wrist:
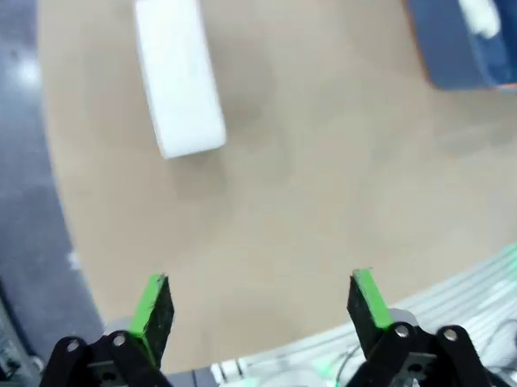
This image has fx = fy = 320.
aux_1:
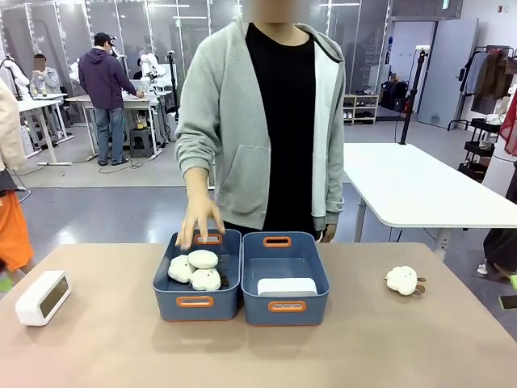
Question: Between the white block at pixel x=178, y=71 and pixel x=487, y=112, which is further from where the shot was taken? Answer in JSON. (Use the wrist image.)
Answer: {"result": "pixel x=487, y=112"}

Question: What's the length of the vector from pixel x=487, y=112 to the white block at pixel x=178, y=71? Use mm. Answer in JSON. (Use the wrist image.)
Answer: {"result_mm": 408}

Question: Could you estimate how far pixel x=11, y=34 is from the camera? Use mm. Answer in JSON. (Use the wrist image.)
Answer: {"result_mm": 893}

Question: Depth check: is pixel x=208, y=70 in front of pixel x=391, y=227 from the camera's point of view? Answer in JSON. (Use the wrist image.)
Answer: {"result": true}

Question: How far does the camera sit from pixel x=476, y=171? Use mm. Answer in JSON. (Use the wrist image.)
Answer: {"result_mm": 366}

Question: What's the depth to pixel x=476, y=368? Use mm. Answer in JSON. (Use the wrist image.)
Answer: {"result_mm": 72}

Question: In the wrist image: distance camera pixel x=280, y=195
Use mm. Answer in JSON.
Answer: {"result_mm": 316}

